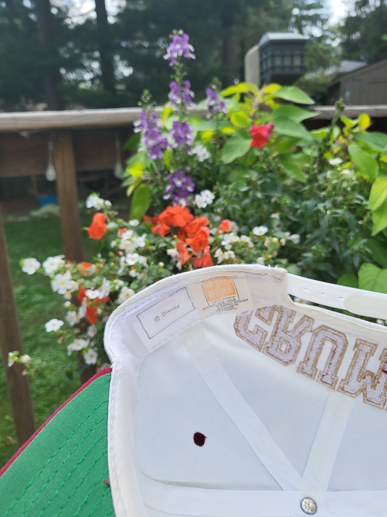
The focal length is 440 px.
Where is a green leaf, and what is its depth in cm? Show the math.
Pixel: (293, 113)
Endpoints: (273, 112), (319, 114)
Span in pixels = sqrt((319 - 273)^2 + (114 - 112)^2) = 46 px
True span: about 7.1 cm
Depth = focal length * true span / span in pixels = 440 * 7.1 / 46 = 67.9 cm
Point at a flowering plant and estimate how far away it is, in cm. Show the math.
Pixel: (141, 267)
Endpoints: (11, 356), (297, 236)
Span in pixels = sqrt((297 - 11)^2 + (356 - 236)^2) = 310 px
True span: about 39.9 cm
Depth = focal length * true span / span in pixels = 440 * 39.9 / 310 = 56.6 cm
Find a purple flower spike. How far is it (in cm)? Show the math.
Pixel: (151, 133)
Endpoints: (144, 108), (158, 159)
Span in pixels = sqrt((158 - 144)^2 + (159 - 108)^2) = 53 px
True span: about 7.5 cm
Depth = focal length * true span / span in pixels = 440 * 7.5 / 53 = 62.3 cm
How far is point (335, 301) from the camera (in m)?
0.347
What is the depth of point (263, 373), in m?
0.394
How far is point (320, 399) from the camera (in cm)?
38.8
